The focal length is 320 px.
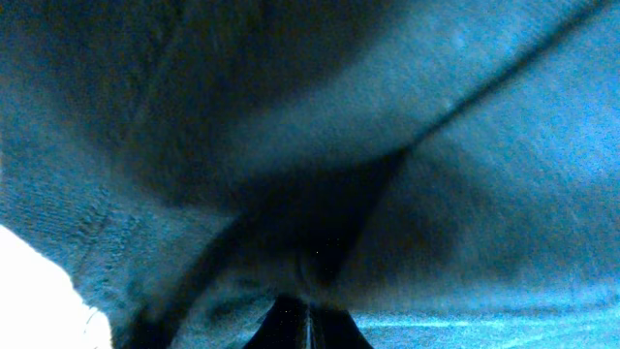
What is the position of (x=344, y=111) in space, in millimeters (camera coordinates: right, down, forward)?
(9, -17, 82)

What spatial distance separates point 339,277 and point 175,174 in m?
0.059

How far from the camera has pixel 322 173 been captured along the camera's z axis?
0.306ft

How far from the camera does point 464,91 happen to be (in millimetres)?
84

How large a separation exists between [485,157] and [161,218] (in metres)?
0.100

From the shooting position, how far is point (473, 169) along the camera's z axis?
3.87 inches

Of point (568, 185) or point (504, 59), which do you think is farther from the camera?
point (568, 185)

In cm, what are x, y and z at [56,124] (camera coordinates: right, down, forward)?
(-6.1, -1.2, 7.4)

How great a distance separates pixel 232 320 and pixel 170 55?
88mm

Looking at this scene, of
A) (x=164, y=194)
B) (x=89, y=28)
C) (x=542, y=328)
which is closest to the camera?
(x=89, y=28)

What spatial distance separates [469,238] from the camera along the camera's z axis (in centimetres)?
10.7

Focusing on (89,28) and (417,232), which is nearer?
(89,28)

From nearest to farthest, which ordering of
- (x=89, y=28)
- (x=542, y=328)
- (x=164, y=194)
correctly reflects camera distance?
(x=89, y=28), (x=164, y=194), (x=542, y=328)

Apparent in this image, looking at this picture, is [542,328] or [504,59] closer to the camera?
[504,59]

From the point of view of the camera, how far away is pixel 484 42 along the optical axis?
0.076 metres

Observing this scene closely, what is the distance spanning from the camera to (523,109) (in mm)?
89

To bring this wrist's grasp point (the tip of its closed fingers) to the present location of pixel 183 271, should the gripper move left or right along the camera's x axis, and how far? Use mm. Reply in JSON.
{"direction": "left", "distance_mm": 41}

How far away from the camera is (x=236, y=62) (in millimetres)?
72

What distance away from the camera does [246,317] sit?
0.360 ft

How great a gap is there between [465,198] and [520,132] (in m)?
0.025

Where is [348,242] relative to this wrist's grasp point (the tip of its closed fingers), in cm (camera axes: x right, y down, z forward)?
(1.3, -1.2, 0.8)

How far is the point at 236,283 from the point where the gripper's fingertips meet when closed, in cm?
2.3

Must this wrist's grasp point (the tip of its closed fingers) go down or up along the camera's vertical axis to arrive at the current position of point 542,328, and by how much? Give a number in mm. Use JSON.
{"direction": "down", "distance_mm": 37}

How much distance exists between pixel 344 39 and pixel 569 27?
55mm

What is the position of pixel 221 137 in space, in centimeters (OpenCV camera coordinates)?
(-2.4, -1.0, 8.3)

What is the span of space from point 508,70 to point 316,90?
51 mm

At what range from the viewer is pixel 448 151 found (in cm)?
9.5
